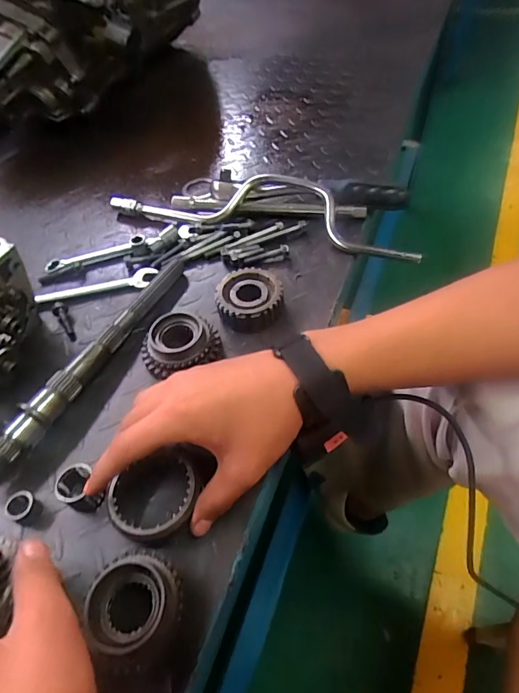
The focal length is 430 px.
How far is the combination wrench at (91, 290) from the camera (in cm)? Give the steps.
Opposite edges: (35, 302), (158, 271)
True size across the line of sight ≈ 14.7 cm
Size in the image = √((158 − 35)² + (302 − 271)²) = 127 px
Distance = focal length × true size / size in the image = 430 × 14.7 / 127 = 49.8 cm
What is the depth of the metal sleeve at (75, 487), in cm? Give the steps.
Opposite edges: (54, 493), (104, 493)
True size across the line of sight ≈ 3.9 cm
Size in the image = 104 − 54 = 50 px
Distance = focal length × true size / size in the image = 430 × 3.9 / 50 = 33.5 cm
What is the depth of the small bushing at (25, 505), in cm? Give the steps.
Opposite edges: (4, 507), (42, 507)
True size across the line of sight ≈ 3.0 cm
Size in the image = 42 − 4 = 38 px
Distance = focal length × true size / size in the image = 430 × 3.0 / 38 = 33.9 cm
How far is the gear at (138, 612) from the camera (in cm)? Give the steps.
Opposite edges: (128, 553), (127, 673)
True size across the line of sight ≈ 7.9 cm
Size in the image = √((128 − 127)² + (673 − 553)²) = 120 px
Distance = focal length × true size / size in the image = 430 × 7.9 / 120 = 28.3 cm
